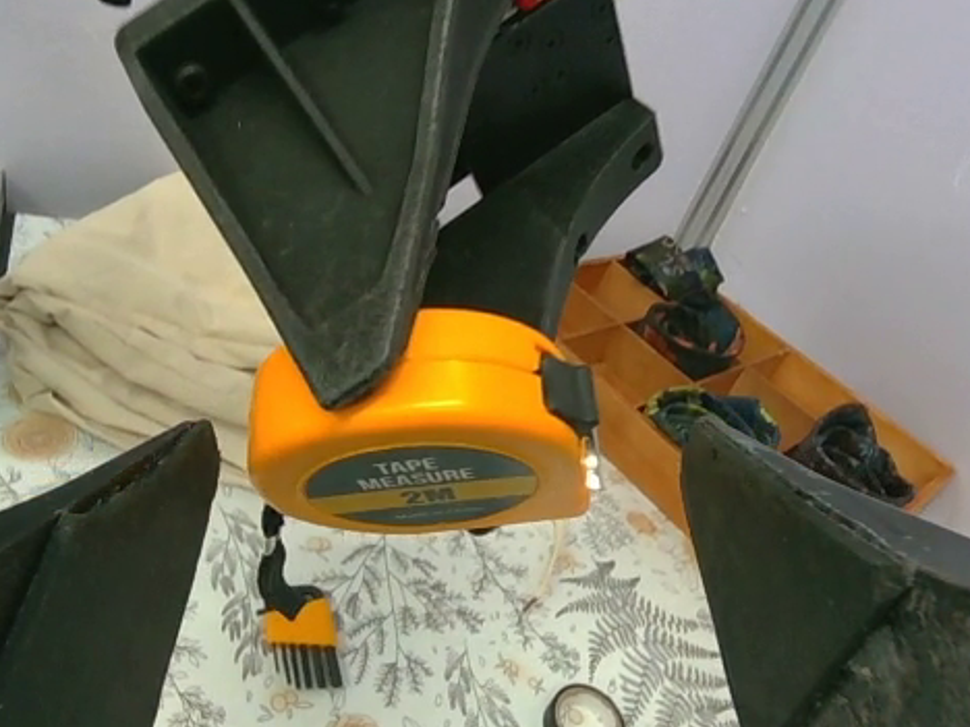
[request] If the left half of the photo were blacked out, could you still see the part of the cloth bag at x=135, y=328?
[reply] No.
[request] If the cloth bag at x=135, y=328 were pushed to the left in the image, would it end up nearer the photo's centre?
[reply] No.
